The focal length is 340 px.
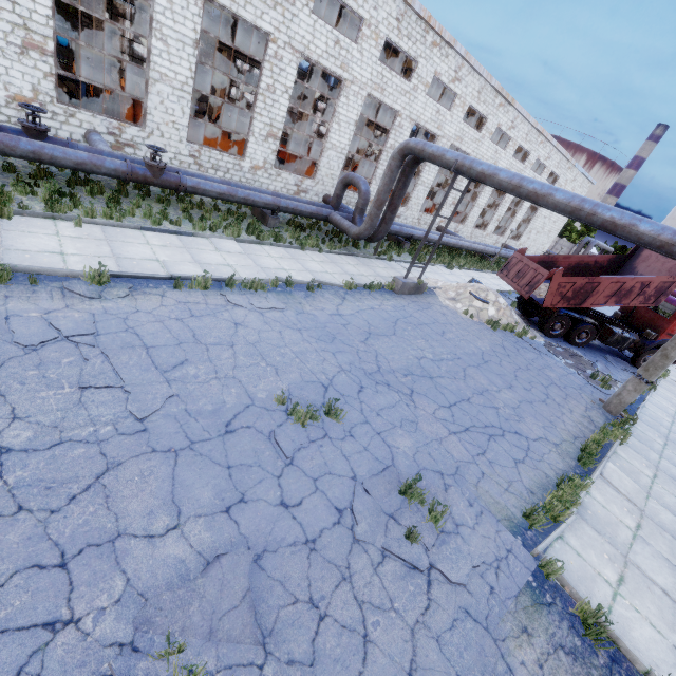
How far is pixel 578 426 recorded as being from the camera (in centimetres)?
982

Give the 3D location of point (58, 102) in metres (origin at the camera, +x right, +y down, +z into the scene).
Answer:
(-10.18, -8.57, 12.32)

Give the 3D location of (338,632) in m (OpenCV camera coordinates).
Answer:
(0.01, 3.19, 3.67)

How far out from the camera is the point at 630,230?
27.8ft

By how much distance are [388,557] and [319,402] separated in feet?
9.40

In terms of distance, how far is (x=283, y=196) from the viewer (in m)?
15.9

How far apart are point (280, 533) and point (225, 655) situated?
4.13ft

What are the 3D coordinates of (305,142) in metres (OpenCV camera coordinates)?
(-3.65, -22.23, 38.34)

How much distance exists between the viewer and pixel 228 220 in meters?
14.0

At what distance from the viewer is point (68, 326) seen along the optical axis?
19.3ft

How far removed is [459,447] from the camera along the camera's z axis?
23.1ft

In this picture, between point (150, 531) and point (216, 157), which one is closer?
point (150, 531)

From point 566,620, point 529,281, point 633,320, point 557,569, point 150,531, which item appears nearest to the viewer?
point 150,531

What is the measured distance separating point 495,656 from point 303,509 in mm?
2822

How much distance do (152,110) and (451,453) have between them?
16.8 m

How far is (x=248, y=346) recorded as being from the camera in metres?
7.31

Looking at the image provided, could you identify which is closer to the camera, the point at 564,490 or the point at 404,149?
the point at 564,490

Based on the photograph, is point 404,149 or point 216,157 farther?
point 216,157

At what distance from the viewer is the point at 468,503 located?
586 centimetres

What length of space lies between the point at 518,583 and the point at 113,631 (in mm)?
5098

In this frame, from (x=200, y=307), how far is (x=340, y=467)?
492 cm

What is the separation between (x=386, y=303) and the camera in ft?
41.0

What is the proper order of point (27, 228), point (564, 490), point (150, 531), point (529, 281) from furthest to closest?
point (529, 281), point (27, 228), point (564, 490), point (150, 531)
